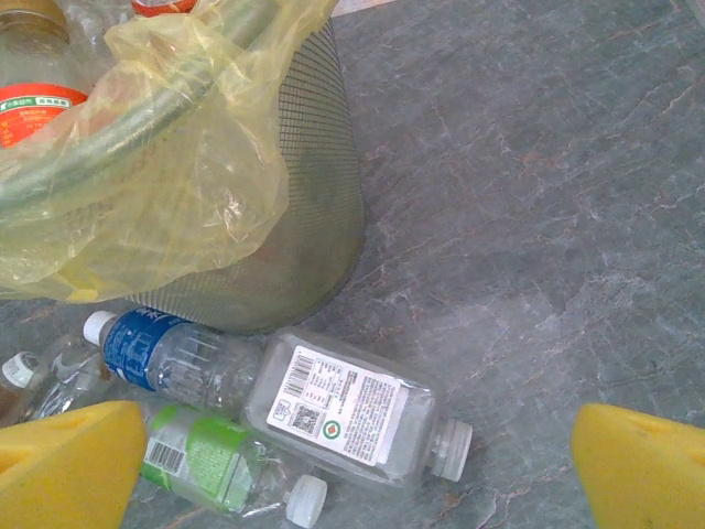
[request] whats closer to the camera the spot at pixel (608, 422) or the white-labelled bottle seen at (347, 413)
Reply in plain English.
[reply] the spot at pixel (608, 422)
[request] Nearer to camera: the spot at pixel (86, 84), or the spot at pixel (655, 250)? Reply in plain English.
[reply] The spot at pixel (86, 84) is closest.
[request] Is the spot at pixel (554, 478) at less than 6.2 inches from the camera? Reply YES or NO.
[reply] NO
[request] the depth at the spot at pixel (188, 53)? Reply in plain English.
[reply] Maybe 5.0 inches.
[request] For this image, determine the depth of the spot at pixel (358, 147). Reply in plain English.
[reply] 17.8 inches, roughly.
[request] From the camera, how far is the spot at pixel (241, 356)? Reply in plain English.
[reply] Its depth is about 13.4 inches.
